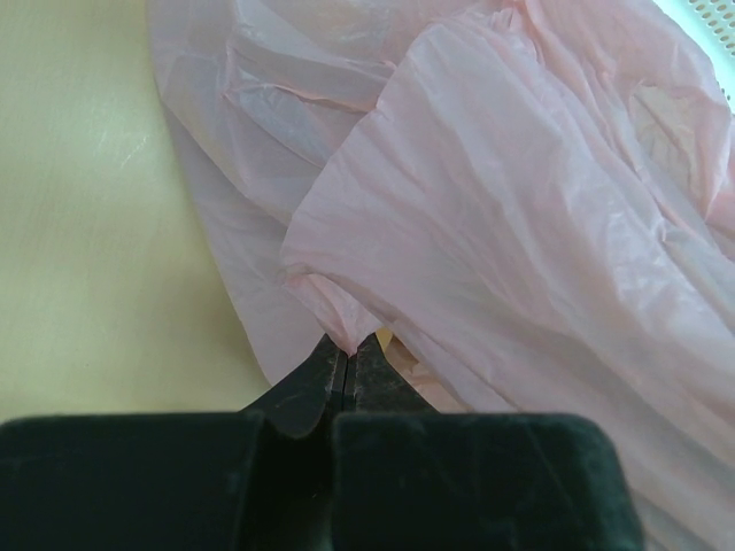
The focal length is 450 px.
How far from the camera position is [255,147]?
236 millimetres

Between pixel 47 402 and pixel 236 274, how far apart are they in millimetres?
124

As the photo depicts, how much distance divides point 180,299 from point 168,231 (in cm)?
4.1

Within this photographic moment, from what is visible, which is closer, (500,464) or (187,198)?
(500,464)

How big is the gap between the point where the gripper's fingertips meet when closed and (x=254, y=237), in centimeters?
12.4

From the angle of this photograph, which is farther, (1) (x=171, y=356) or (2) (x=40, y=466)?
(1) (x=171, y=356)

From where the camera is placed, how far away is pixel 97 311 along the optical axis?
9.81 inches

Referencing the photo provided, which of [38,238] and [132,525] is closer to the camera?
[132,525]

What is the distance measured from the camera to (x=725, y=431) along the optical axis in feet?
0.59

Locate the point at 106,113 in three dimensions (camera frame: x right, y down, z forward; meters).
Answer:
(-0.138, -0.088, 0.239)

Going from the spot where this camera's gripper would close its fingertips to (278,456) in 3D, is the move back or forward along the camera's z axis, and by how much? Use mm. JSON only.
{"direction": "back", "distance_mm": 107}

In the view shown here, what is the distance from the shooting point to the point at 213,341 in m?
0.28

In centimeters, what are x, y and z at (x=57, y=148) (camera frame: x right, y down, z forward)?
(-16.0, -6.7, 23.2)

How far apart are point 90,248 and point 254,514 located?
9.92 inches

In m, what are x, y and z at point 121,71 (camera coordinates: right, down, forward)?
(-0.131, -0.110, 0.239)

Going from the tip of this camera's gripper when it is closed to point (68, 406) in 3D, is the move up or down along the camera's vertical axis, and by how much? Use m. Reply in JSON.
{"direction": "down", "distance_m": 0.058}

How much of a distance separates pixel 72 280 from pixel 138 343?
4.9 cm

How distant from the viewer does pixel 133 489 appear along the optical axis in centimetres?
3.0

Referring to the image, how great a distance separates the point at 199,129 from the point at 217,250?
0.07m

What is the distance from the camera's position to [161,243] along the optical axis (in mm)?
257

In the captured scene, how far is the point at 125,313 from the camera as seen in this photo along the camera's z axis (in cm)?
25.6

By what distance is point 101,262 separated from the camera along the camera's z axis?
246 mm

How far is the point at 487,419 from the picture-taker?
3.3 cm

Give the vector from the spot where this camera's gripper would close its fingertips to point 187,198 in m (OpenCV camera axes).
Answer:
(-0.096, -0.062, 0.109)

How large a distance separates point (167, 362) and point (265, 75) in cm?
17.7
